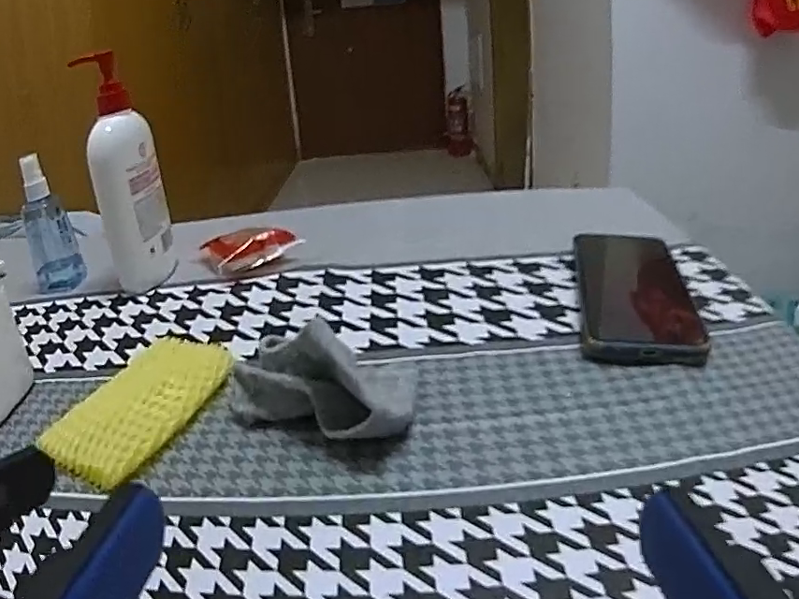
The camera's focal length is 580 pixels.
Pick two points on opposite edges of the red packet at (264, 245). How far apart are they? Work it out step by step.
Physical size ~ 7.9 cm
Opposite edges: (205, 259), (297, 238)
Apparent size = sqrt((297 - 205)**2 + (259 - 238)**2) = 94 px
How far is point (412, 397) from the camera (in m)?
0.283
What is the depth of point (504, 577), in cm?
19.6
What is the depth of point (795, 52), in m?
1.103
